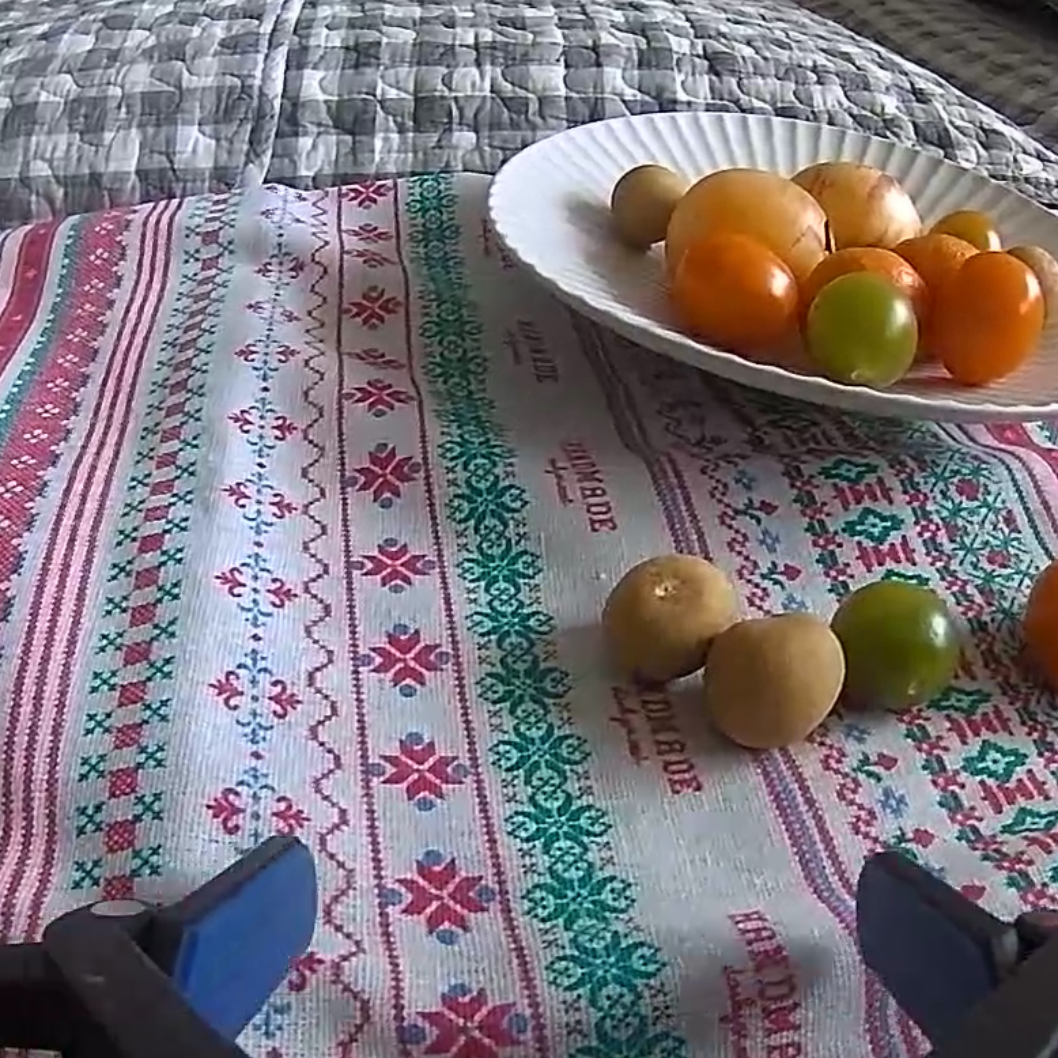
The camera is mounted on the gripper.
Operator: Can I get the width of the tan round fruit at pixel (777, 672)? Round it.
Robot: Close to 0.03m.
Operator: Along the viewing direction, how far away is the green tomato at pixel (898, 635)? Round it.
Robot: About 0.20m.
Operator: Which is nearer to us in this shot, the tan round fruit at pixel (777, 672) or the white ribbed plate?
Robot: Should be the tan round fruit.
